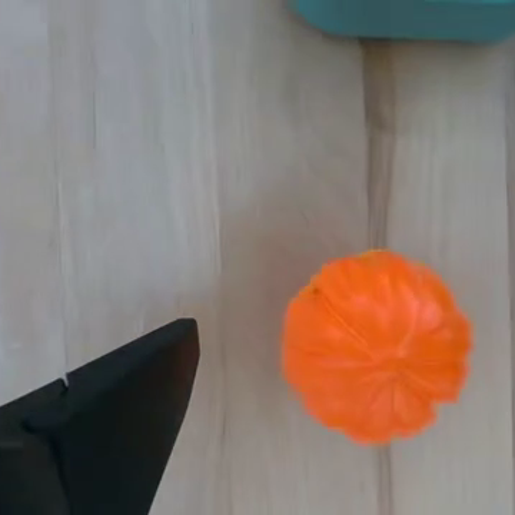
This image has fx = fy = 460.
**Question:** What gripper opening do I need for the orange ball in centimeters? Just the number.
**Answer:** 4.7

